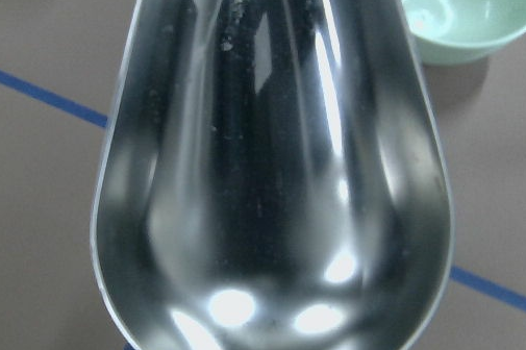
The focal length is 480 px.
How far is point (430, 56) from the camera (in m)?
0.34
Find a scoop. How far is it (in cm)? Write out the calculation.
Pixel: (272, 222)
Opposite edges: (92, 227), (451, 227)
Apparent size = 451 − 92 = 359 px
Physical size ≈ 12.4 cm
Depth = focal length × physical size ÷ apparent size = 480 × 12.4 ÷ 359 = 16.6 cm
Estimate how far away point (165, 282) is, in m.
0.16
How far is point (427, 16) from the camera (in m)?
0.38
